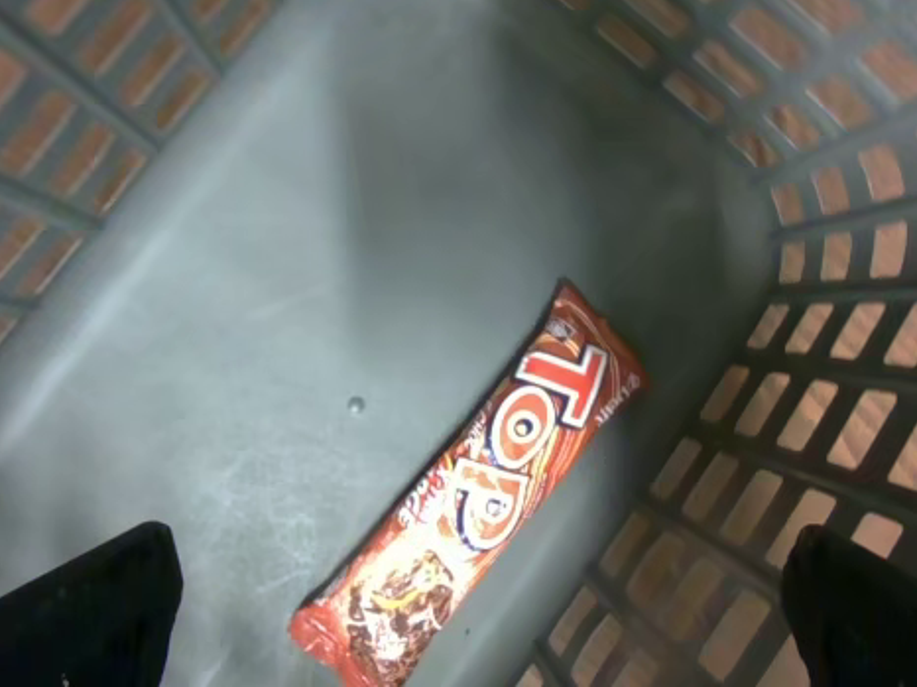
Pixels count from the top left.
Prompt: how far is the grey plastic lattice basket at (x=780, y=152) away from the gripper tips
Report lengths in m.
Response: 0.225

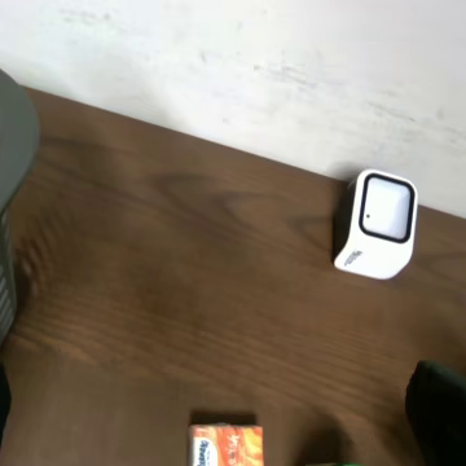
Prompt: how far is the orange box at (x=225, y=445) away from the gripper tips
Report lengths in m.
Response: 0.354

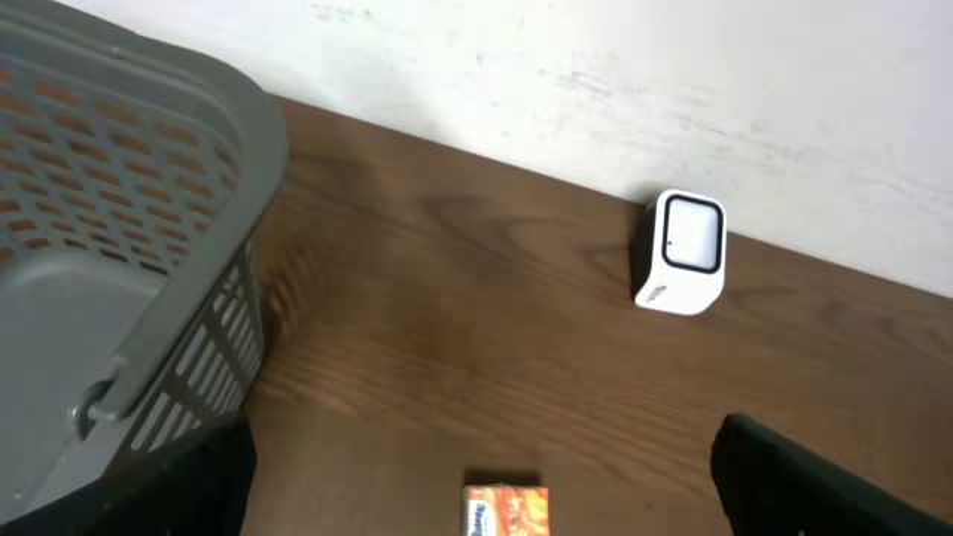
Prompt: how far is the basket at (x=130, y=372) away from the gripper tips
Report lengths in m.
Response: 0.153

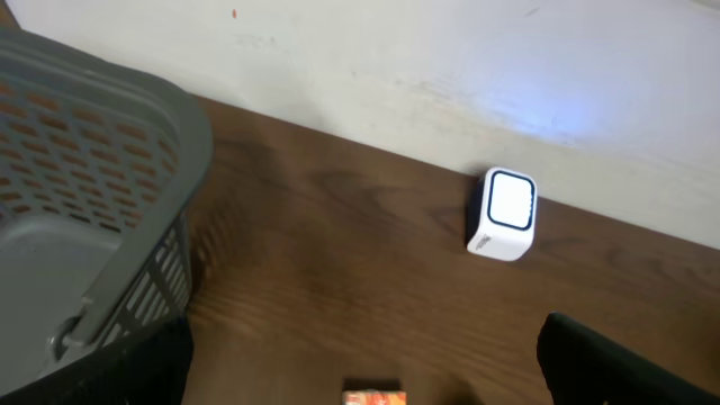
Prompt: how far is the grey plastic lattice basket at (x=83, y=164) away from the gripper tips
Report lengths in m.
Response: 0.389

